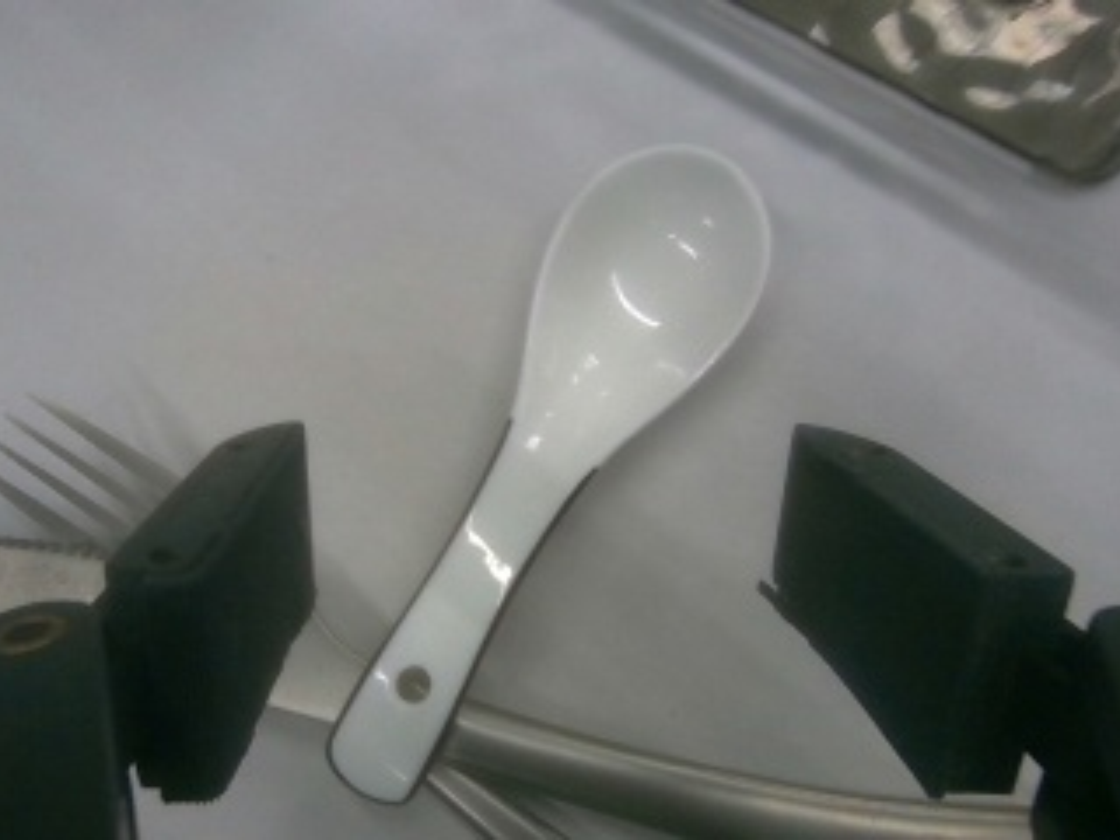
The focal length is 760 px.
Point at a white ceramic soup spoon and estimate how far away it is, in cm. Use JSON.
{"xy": [575, 411], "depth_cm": 14.3}
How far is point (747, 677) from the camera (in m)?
0.14
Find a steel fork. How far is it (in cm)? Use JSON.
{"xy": [75, 460], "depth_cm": 16.3}
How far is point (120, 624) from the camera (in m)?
0.07
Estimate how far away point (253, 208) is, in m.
0.18
